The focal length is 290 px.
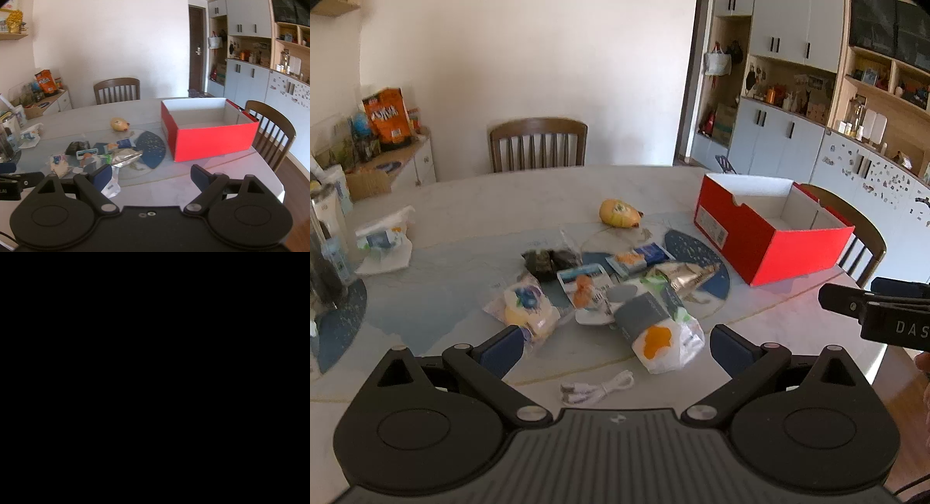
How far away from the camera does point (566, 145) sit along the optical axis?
51.74 inches

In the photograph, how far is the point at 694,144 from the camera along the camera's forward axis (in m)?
3.202

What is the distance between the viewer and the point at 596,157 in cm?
145.3

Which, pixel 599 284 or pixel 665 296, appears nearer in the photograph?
pixel 665 296

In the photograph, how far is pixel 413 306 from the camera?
331 millimetres

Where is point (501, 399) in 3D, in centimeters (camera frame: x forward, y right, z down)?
(6.3, -2.9, 3.6)

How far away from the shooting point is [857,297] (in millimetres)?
134

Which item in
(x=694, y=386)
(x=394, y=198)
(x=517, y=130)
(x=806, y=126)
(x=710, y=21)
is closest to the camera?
(x=694, y=386)

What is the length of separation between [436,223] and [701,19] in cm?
344.3

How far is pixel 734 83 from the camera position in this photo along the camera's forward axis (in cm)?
251.8

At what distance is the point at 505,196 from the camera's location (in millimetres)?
604

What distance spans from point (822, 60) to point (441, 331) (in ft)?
8.662

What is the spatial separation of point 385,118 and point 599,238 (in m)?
1.016

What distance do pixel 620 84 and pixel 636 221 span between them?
1.071m

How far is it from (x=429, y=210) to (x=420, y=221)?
4.5 cm

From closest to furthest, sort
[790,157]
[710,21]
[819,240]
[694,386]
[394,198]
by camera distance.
[694,386], [819,240], [394,198], [790,157], [710,21]

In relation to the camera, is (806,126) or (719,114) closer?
(806,126)

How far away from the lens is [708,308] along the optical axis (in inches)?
15.46

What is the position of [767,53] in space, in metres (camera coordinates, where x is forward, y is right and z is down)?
(1.844, 1.361, -1.824)

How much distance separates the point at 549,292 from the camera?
38.7cm

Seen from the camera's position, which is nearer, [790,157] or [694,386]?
[694,386]

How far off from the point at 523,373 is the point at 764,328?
32.4 cm

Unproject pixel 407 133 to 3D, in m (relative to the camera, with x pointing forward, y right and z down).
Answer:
(0.838, -0.815, -0.484)
